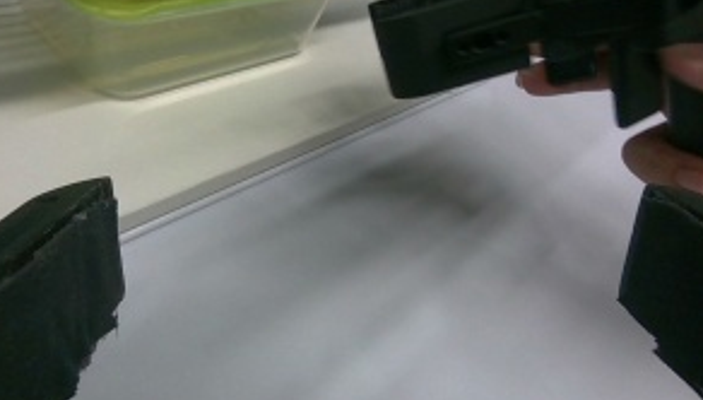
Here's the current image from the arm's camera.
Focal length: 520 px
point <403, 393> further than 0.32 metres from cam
No

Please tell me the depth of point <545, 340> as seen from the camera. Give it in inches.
Point <545, 340> sits about 8.6 inches away.

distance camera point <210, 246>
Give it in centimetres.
I'd estimate 20.0 centimetres.

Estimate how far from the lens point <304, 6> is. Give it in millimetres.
It's 260 millimetres away.

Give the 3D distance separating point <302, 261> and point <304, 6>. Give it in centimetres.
roughly 13.3 centimetres

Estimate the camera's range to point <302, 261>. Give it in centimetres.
20.9 centimetres.

